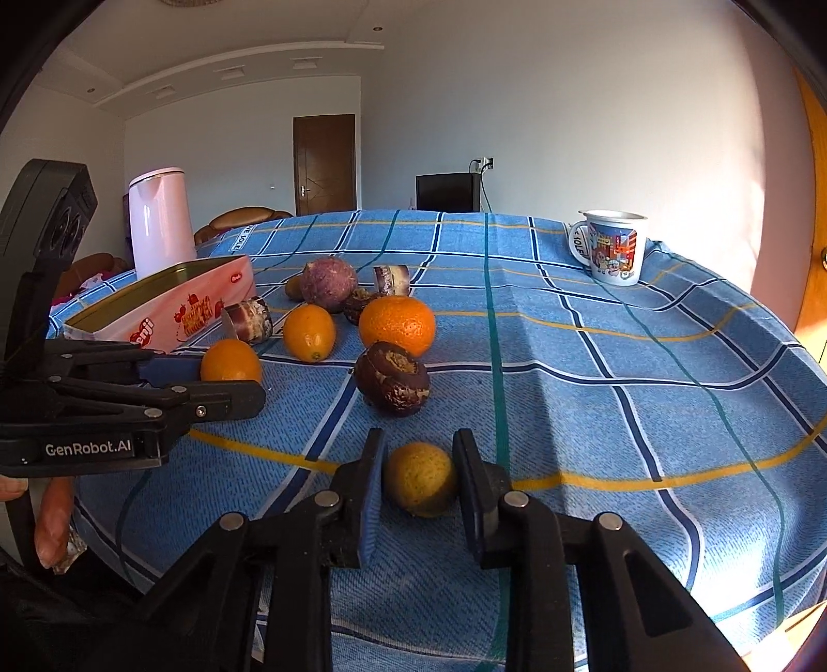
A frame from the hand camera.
Measure the dark fruit @ 392,379 to the printed mug @ 613,246, straight line. Round it.
Answer:
The straight-line distance between the dark fruit @ 392,379 and the printed mug @ 613,246 is 37 cm.
What would you say the width of the dark fruit @ 392,379 is? Round it.
Answer:
To fit around the dark fruit @ 392,379, the fingers should spread 4 cm.
Which is nearer to us in this shot, the printed mug @ 613,246 or the dark fruit @ 392,379?
Answer:
Depth-wise, of the printed mug @ 613,246 and the dark fruit @ 392,379, the nearer is the dark fruit.
